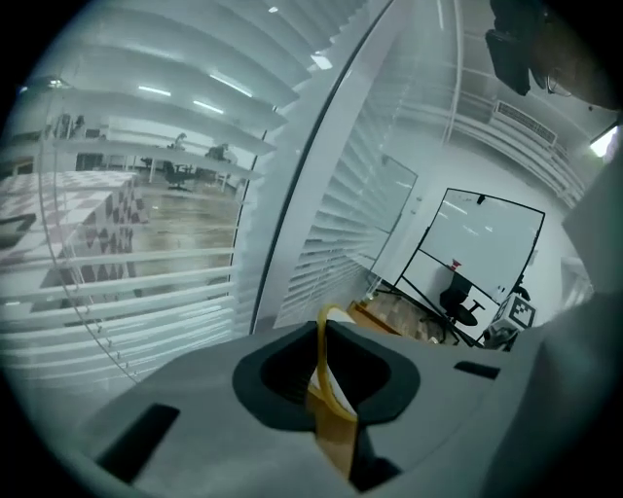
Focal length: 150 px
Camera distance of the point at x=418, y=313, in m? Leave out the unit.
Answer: 1.834
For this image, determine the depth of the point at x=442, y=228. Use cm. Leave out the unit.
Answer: 144.9
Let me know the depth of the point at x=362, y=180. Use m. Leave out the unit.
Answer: 0.244
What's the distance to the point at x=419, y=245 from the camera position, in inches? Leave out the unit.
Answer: 67.5
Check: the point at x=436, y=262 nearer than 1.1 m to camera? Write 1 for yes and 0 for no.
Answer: 0
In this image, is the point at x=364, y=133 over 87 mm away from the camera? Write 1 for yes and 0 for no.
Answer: 1
